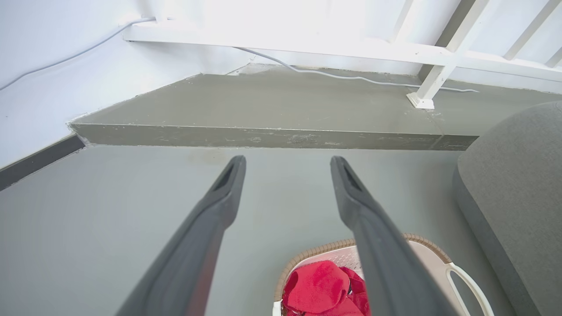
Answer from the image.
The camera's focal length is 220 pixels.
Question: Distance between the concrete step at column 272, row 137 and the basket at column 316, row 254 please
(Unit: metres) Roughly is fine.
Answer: roughly 0.34 metres

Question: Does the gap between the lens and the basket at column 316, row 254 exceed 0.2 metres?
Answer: Yep

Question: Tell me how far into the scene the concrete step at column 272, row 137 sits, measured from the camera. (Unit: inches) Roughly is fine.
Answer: I'd say 23 inches.

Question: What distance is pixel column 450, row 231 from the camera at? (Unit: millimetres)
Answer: About 506 millimetres from the camera.

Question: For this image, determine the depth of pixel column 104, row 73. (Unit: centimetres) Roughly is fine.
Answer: That's 49 centimetres.

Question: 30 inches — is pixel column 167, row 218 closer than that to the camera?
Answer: Yep

